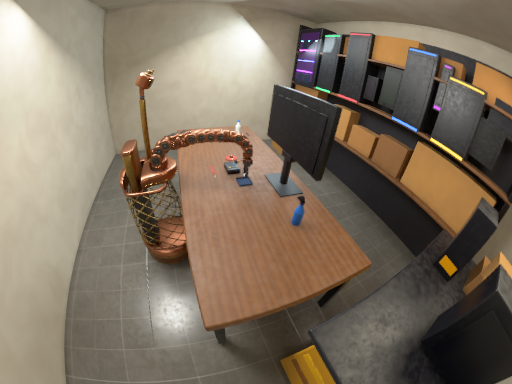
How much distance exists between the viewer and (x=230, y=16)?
8.921ft

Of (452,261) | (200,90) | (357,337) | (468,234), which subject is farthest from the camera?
(200,90)

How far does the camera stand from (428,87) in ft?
4.325

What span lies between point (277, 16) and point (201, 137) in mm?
3749

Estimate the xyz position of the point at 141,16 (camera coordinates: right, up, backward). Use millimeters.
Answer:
(-2078, 3185, -2116)

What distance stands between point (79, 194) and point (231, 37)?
376.5cm

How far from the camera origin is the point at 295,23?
3.139m

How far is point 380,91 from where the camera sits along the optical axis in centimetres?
210.6

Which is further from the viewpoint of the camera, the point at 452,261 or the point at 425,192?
the point at 425,192

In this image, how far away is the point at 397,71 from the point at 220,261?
278.2 centimetres

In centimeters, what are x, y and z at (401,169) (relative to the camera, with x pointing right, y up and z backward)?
(185.9, 28.7, -203.2)

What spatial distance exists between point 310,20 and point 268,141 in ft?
10.396

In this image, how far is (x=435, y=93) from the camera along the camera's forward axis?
1.352 metres

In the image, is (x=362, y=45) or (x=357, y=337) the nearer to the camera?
(x=357, y=337)

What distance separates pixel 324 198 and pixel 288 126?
188.0 cm

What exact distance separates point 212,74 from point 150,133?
176.7cm

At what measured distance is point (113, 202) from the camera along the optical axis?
2373 millimetres

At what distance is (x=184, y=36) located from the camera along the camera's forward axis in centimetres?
270.4

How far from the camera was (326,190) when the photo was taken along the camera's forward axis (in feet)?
10.525

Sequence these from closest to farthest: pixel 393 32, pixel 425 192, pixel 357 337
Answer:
pixel 357 337, pixel 425 192, pixel 393 32

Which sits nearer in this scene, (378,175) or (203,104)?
(378,175)

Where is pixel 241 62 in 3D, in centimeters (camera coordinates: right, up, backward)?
(-29.6, 264.1, -341.6)

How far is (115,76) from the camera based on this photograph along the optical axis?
2.622m
